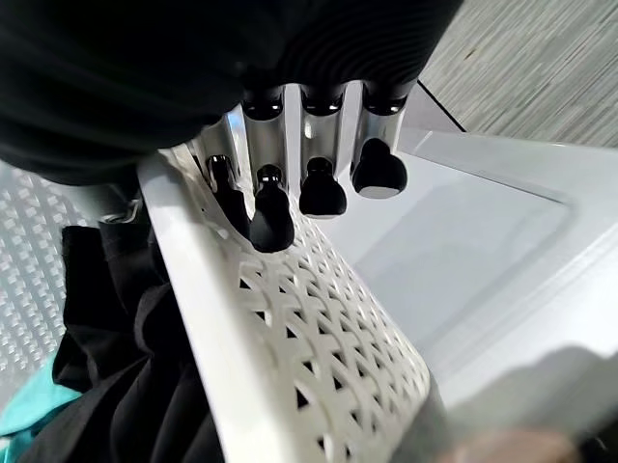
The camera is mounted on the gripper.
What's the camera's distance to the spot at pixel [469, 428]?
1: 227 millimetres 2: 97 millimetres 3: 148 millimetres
3

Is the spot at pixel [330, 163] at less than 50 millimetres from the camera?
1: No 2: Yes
1

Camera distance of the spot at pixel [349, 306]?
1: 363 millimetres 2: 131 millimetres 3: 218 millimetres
2

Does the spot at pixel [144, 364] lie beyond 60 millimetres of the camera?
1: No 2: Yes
2

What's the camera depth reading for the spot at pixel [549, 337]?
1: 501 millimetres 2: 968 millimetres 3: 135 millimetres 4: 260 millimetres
3

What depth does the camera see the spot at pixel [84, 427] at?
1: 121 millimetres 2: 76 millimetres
1

